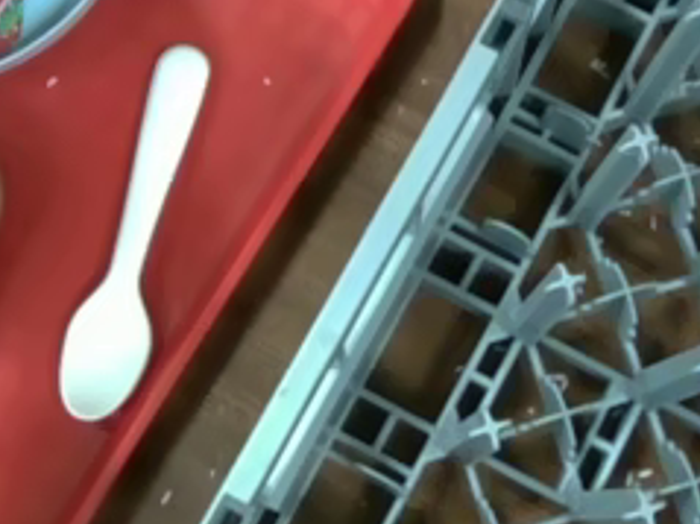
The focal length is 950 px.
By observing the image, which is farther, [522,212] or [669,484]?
[522,212]

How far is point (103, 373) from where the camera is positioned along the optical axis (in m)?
0.368

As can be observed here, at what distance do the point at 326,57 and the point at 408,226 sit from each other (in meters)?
0.138

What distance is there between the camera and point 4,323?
1.255ft

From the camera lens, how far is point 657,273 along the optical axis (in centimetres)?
38.4

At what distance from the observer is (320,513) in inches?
14.05

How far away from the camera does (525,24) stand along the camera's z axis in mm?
330

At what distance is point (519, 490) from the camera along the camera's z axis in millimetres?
355

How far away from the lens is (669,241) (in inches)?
15.24

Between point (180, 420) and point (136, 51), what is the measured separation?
0.516 ft

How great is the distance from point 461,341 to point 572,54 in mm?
132

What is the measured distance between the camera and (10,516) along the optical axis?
36.2 centimetres

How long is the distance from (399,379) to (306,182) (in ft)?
0.298

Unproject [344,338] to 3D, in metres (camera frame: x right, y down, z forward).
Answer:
(-0.001, 0.023, 0.285)

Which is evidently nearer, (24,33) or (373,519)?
(373,519)

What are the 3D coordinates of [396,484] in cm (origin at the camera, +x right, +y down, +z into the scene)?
(1.8, 8.4, 35.2)

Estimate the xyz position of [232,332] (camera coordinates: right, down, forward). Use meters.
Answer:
(-0.046, 0.029, 0.382)

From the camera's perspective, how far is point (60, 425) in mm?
371

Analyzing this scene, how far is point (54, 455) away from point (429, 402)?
0.147 m

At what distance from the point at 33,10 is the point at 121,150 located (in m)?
0.067
